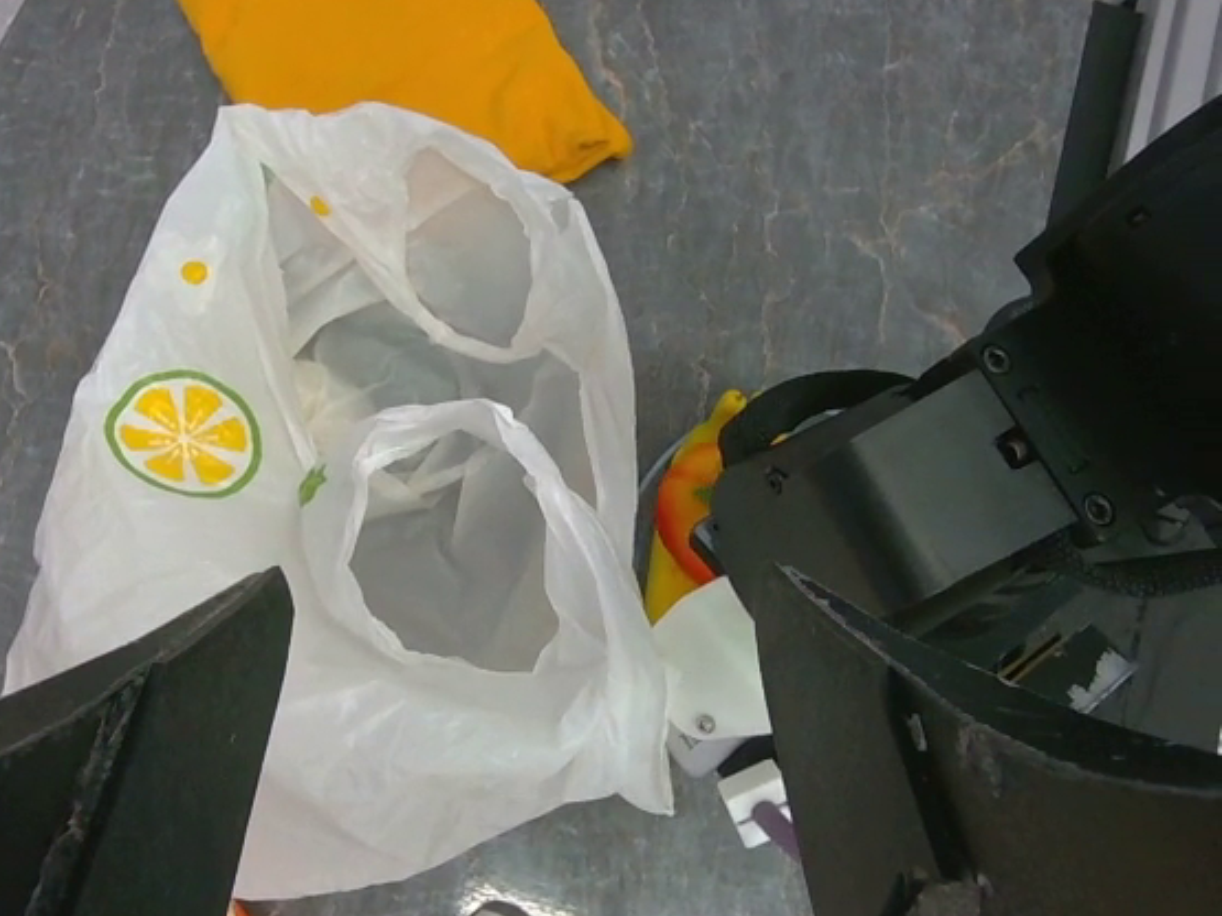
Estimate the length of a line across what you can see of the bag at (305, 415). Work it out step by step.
True size ≈ 35.1 cm
Edges: (273, 112), (356, 885)
Apparent size = √((356 − 273)² + (885 − 112)²) = 777 px
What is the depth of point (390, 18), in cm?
57.1
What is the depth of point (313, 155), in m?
0.422
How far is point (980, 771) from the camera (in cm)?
7.6
